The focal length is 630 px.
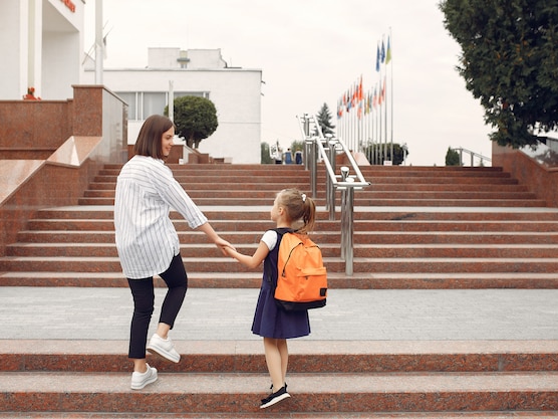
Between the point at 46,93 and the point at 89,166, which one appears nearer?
the point at 89,166

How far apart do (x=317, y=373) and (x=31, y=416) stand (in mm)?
1927

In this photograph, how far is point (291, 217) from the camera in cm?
379

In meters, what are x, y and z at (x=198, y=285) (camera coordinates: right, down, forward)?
(-0.93, 0.88, 7.28)

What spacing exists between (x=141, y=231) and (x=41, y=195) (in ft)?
20.0

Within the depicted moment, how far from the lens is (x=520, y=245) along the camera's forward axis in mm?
8639

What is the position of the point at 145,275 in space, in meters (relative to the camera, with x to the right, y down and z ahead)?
(-0.81, 0.40, 3.83)

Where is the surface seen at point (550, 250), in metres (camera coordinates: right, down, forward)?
(3.56, 0.54, 8.41)

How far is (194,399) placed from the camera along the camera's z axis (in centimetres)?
410

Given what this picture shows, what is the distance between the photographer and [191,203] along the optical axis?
391cm

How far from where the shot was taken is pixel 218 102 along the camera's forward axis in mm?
34158

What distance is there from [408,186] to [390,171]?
1.09 metres

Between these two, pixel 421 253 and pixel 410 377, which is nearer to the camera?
pixel 410 377

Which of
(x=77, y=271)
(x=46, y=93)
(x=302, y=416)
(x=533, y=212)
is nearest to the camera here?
(x=302, y=416)

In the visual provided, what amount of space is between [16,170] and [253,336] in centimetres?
569

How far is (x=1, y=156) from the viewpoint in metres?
13.3

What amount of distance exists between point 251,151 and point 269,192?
23358 mm

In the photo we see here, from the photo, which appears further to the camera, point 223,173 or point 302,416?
point 223,173

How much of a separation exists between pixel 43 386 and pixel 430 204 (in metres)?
8.68

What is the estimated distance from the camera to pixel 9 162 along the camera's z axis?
9.54m

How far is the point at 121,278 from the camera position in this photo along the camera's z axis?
733 cm

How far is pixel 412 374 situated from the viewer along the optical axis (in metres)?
4.52

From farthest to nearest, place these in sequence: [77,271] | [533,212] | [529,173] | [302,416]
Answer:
[529,173]
[533,212]
[77,271]
[302,416]
